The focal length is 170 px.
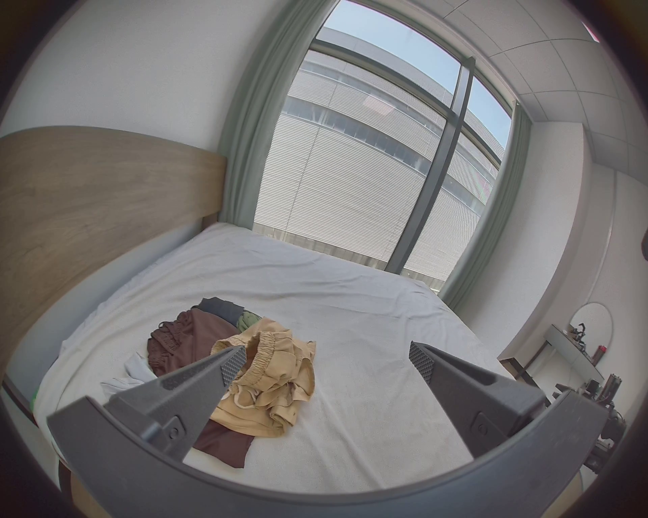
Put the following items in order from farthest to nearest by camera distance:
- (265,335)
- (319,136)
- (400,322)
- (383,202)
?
(383,202) > (319,136) > (400,322) > (265,335)

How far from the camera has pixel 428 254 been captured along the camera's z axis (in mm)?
1602

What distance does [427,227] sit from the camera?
149.1 centimetres

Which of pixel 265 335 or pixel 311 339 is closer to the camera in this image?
pixel 265 335

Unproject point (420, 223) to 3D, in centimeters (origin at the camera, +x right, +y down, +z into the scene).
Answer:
(86.4, -32.0, 143.3)

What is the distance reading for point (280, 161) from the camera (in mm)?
1209

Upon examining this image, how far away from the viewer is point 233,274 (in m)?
0.704

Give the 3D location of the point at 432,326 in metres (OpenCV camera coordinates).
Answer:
(0.651, 0.400, 0.904)

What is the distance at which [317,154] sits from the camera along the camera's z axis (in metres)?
1.228

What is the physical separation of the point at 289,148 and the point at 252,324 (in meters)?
1.252

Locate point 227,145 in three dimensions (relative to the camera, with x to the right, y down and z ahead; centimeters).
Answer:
(-65.7, -77.8, 97.1)

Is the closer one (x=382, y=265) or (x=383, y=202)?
(x=383, y=202)

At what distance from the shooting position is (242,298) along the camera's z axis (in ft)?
1.967

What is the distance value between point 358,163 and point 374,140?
0.246 meters

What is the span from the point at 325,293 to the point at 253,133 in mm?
1108

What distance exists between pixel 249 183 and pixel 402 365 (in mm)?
1345

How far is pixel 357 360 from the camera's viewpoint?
53.6cm

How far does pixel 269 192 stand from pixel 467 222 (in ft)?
6.476

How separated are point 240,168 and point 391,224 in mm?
1337

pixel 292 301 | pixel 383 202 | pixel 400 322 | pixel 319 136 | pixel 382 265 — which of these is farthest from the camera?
pixel 382 265

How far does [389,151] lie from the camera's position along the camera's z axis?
128.1 cm

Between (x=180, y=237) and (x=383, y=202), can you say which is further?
(x=383, y=202)

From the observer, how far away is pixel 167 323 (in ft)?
1.105
